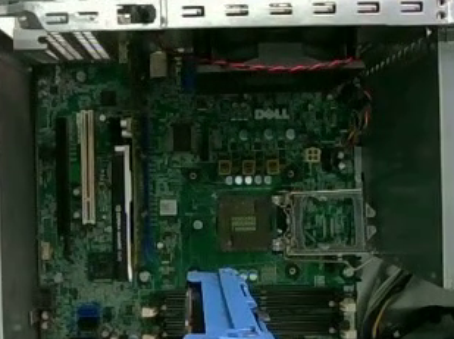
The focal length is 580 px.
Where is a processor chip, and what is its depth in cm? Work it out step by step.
Position in the image: (244, 214)
Edge pixels: (245, 194), (245, 250)
Size in the image = 250 - 194 = 56 px
Actual size ≈ 4.3 cm
Depth = focal length * actual size / size in the image = 580 * 4.3 / 56 = 44.5 cm
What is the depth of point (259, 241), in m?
0.446
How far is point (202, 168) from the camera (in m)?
0.447
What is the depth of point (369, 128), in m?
0.431
